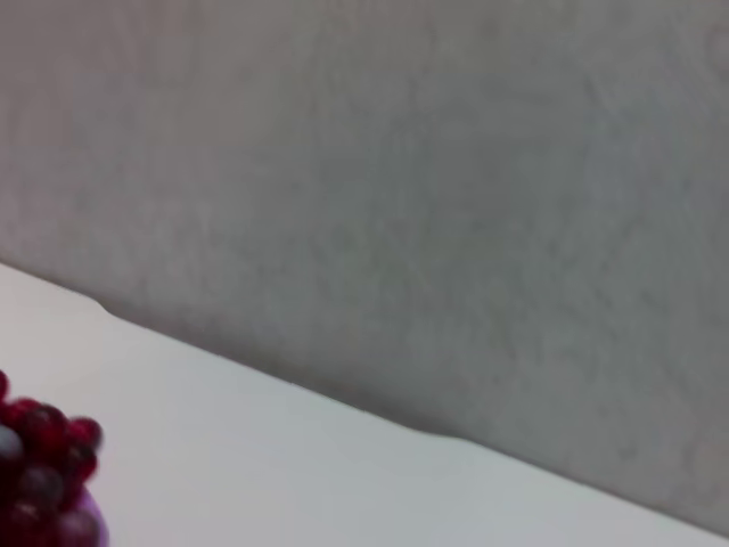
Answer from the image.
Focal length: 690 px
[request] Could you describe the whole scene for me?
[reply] A plain white surface runs along a mottled grey wall, with the edge between them slanting down to the right. In the lower left corner, a cluster of round, dark red fruit that looks like grapes is partly cut off by the frame, with a bit of something purple beneath it. The rest of the surface is empty.
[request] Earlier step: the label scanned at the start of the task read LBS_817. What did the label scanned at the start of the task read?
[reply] LBS_817
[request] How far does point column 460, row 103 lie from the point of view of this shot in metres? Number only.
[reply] 0.580
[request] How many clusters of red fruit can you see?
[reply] Just one.
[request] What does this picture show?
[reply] It shows a bunch of dark red, grape-like fruit at the lower left of a white surface, in front of a grey wall.
